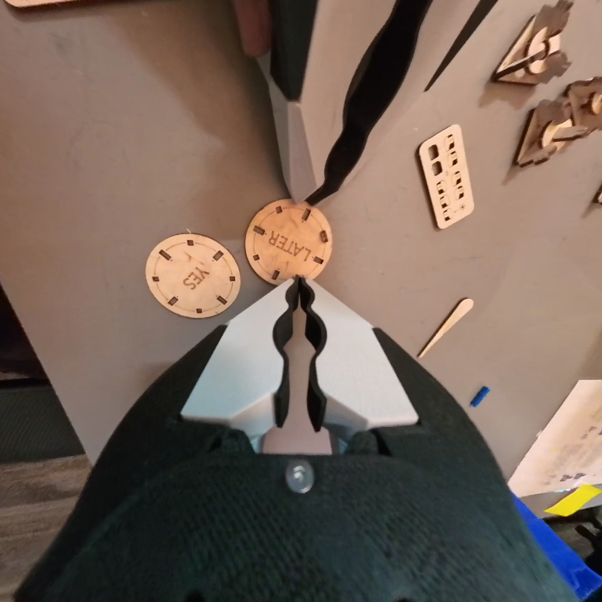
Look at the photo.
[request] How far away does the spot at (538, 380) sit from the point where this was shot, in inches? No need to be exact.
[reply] 10 in
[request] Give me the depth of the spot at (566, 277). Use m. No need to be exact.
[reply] 0.20 m
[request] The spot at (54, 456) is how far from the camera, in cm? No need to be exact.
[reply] 26 cm
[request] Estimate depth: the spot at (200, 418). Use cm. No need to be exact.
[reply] 6 cm
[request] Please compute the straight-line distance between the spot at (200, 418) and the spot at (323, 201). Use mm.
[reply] 127 mm
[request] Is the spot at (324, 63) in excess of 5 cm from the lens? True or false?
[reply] true
